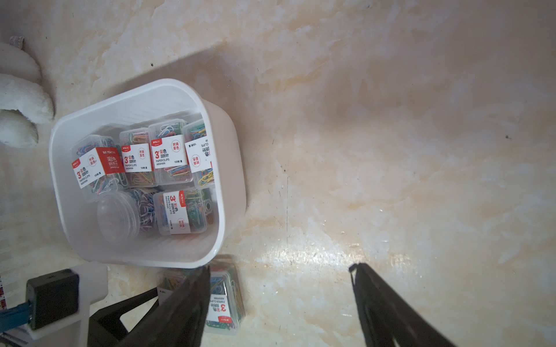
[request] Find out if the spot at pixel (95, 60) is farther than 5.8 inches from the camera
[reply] yes
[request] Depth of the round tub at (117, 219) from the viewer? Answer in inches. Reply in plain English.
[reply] The distance between the lens and the round tub at (117, 219) is 9.1 inches.
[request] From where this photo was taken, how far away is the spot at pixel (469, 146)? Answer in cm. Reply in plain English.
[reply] Measured from the camera, the spot at pixel (469, 146) is 16.3 centimetres away.
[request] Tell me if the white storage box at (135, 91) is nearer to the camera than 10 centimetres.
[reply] no
